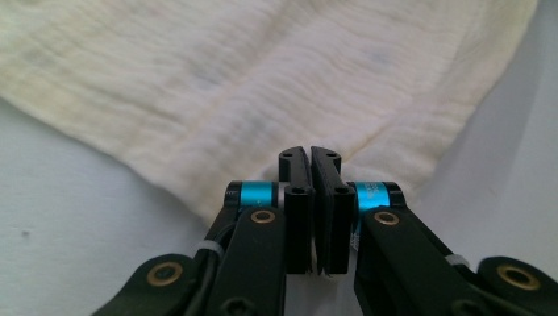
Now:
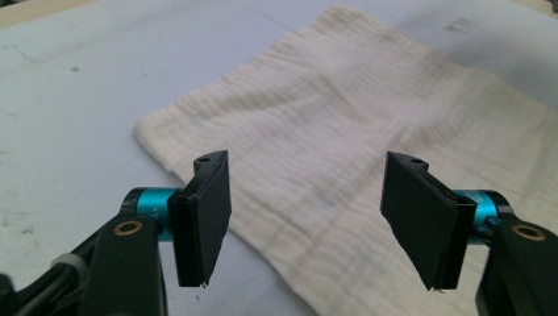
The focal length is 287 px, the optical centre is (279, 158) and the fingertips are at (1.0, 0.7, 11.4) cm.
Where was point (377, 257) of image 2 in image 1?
[272, 123]
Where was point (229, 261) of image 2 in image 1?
[76, 179]
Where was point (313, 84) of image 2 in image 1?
out of view
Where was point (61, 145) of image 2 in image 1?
out of view
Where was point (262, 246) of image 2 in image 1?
[117, 149]
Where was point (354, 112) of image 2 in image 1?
out of view
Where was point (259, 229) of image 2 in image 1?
[111, 128]
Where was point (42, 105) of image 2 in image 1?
out of view
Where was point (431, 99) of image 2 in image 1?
out of view
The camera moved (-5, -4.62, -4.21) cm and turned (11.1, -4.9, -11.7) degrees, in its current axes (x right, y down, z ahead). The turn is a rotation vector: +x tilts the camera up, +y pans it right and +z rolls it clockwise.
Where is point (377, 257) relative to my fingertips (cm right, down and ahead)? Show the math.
Match in image 1: (272, 123)
Lens distortion: small
Without the rotation = (272, 123) rotated by (-11.1, 4.9, 11.7) degrees = (298, 180)
Parallax in x = 298 - 377 = -79 px
Pixels from centre = 298 - 279 = 19 px
Depth = (focal length · move right - pixels from centre · move ahead) / parallax = (287 · (-5) - 19 · (-4.21)) / (-79) = (-1435 - (-79.99)) / (-79) = -1355.01 / (-79) = 17.2 cm
Right of the camera = (x - centre x) · depth / focal length = (377 - 279) · 17.2 / 287 = 5.9 cm
Down from the camera = (y - centre y) · depth / focal length = (257 - 158) · 17.2 / 287 = 5.9 cm
Offset = (right, down, depth) - fingertips = (5.9, 5.9, 17.2) - (1.0, 0.7, 11.4) = (4.9, 5.2, 5.8) cm
Is that point where the fingertips would close? no
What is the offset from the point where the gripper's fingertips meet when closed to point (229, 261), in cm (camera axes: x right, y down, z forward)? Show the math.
Match in image 1: (76, 179)
Lens distortion: small
Without the rotation = (76, 179) rotated by (-11.1, 4.9, 11.7) degrees = (102, 195)
Parallax in x = 102 - 229 = -127 px
Pixels from centre = 102 - 279 = -177 px
Depth = (focal length · move right - pixels from centre · move ahead) / parallax = (287 · (-5) - (-177) · (-4.21)) / (-127) = (-1435 - 745.17) / (-127) = -2180.17 / (-127) = 17.2 cm
Right of the camera = (x - centre x) · depth / focal length = (229 - 279) · 17.2 / 287 = -3.0 cm
Down from the camera = (y - centre y) · depth / focal length = (261 - 158) · 17.2 / 287 = 6.2 cm
Offset = (right, down, depth) - fingertips = (-3.0, 6.2, 17.2) - (1.0, 0.7, 11.4) = (-4.0, 5.5, 5.8) cm
Is that point where the fingertips would close? no
